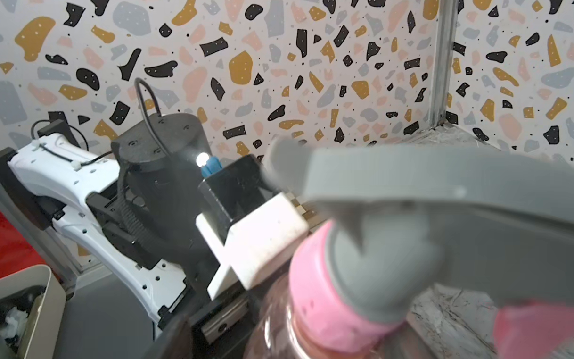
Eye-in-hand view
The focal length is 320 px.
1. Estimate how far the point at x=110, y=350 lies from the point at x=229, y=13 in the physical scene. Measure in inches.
~23.9 in
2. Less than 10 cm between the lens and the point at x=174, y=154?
no
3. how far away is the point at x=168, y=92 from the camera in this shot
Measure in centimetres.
~62.5 cm
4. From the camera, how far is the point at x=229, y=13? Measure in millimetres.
~596 mm
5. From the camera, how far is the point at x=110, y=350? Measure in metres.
~0.575 m
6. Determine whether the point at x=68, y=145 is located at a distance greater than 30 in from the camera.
no
